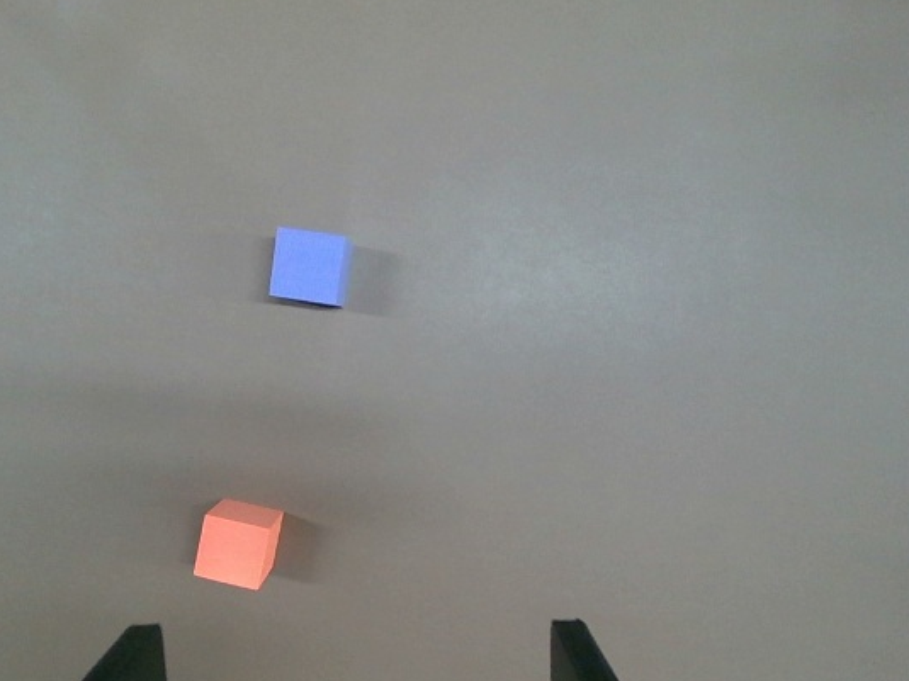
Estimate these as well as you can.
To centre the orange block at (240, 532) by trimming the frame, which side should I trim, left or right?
right
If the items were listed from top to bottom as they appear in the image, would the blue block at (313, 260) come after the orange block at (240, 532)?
no
